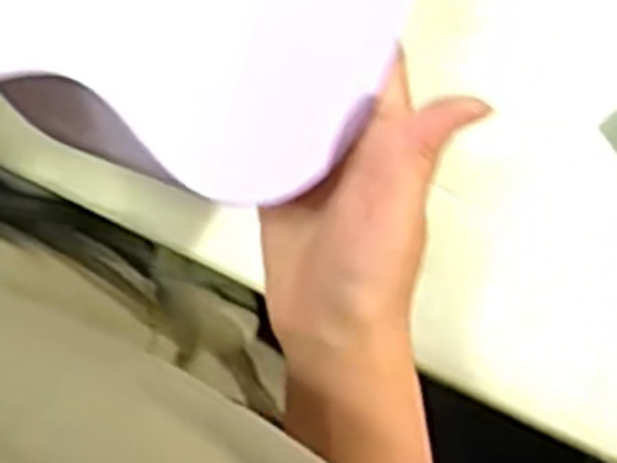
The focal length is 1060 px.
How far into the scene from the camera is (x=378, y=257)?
38.3cm

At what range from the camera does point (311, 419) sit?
1.325 feet

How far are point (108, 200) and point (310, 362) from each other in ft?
0.438

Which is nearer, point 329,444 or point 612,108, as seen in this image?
point 329,444

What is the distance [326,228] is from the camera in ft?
1.316

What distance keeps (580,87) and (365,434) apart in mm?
219

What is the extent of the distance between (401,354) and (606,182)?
18.6cm

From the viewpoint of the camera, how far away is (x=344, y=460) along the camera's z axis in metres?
0.396

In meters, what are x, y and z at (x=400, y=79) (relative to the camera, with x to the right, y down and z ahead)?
(0.035, -0.058, 0.407)

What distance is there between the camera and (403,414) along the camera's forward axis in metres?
0.401

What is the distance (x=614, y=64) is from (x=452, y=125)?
172 millimetres

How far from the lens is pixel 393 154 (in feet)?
1.248

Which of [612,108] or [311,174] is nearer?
[311,174]

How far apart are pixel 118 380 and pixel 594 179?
1.041 feet

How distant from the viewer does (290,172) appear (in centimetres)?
38.2

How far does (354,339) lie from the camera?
38.8 cm

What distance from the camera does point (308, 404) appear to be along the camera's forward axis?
1.327 feet

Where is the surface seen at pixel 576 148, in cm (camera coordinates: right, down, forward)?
(12.9, -4.1, 52.9)

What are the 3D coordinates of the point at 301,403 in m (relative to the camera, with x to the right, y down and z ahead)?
(-0.003, 0.064, 0.408)

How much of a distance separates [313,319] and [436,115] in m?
0.087
